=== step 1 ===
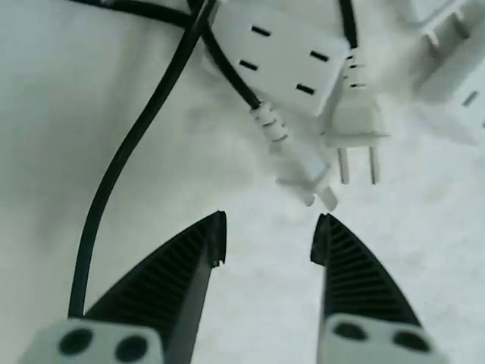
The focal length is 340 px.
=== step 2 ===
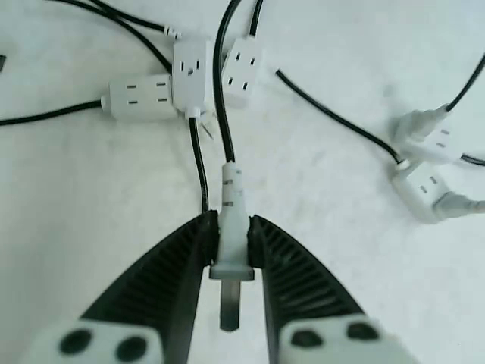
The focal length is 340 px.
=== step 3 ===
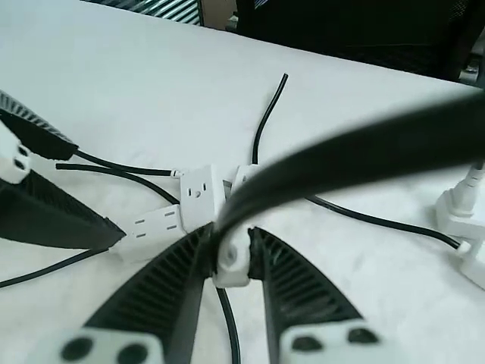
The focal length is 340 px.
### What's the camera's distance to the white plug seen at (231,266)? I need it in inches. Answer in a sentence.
Looking through the camera, the white plug seen at (231,266) is about 5 in away.

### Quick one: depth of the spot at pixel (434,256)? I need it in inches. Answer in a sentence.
The z-distance from the camera to the spot at pixel (434,256) is 10 in.

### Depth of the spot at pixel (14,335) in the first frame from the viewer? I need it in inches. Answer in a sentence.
Looking through the camera, the spot at pixel (14,335) in the first frame is about 6 in away.

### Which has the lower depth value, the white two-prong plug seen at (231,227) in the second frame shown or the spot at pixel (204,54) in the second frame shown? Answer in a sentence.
Between the white two-prong plug seen at (231,227) in the second frame shown and the spot at pixel (204,54) in the second frame shown, the one that comes first in depth is the white two-prong plug seen at (231,227) in the second frame shown.

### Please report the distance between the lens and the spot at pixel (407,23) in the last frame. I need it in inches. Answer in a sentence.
Along the camera's viewing axis, the spot at pixel (407,23) in the last frame is 21 in out.

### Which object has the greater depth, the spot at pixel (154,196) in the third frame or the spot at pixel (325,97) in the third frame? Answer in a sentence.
Of the spot at pixel (154,196) in the third frame and the spot at pixel (325,97) in the third frame, the one sitting further away is the spot at pixel (325,97) in the third frame.

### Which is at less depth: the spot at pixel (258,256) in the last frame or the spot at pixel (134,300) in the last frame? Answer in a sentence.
Of the spot at pixel (258,256) in the last frame and the spot at pixel (134,300) in the last frame, the one in front from the camera's view is the spot at pixel (134,300) in the last frame.

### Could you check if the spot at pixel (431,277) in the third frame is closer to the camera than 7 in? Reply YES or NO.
NO

